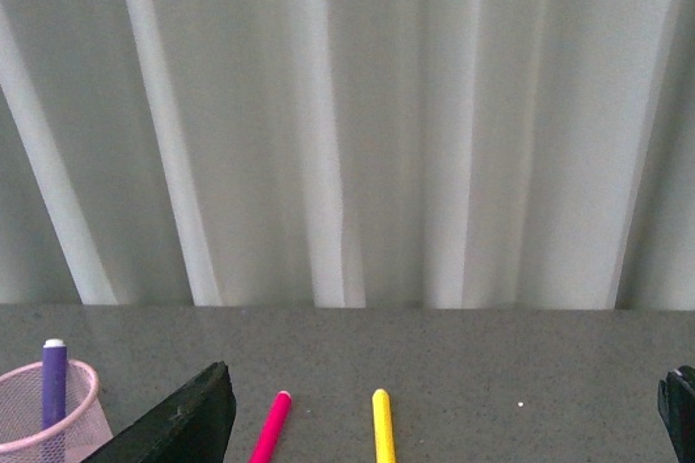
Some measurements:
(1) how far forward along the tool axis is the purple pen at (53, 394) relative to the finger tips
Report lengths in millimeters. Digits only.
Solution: 198
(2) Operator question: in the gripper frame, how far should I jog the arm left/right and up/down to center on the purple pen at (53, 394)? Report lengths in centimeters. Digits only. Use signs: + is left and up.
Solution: [25.5, -19.7]
